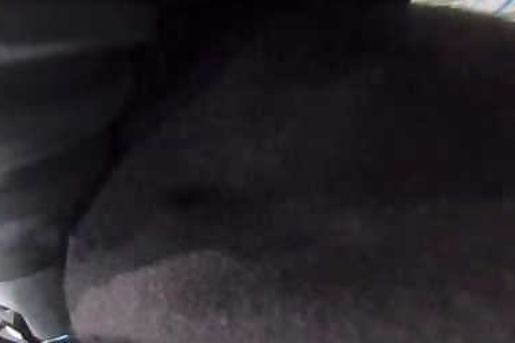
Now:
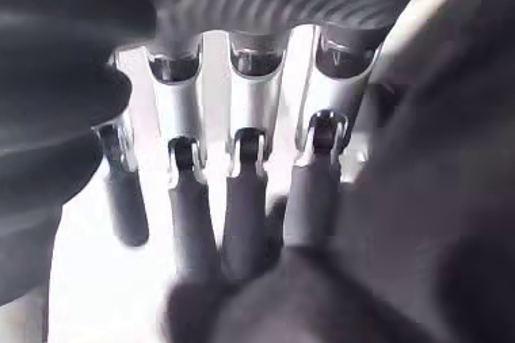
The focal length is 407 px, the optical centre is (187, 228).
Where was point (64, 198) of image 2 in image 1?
on the gripper
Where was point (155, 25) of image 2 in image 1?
on the gripper
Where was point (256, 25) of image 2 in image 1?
moved
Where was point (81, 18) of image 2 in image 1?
on the gripper
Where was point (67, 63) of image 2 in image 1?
on the gripper
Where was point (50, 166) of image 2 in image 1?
on the gripper
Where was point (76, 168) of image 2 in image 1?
on the gripper
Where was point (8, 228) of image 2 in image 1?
on the gripper
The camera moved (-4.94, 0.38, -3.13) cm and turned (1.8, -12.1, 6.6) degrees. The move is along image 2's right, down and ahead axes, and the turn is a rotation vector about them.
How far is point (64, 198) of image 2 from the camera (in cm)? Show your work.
In image 1: it moves with the camera, so can't triangulate
Depth ≈ 6.3 cm
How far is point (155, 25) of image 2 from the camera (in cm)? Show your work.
In image 1: it moves with the camera, so can't triangulate
Depth ≈ 5.8 cm
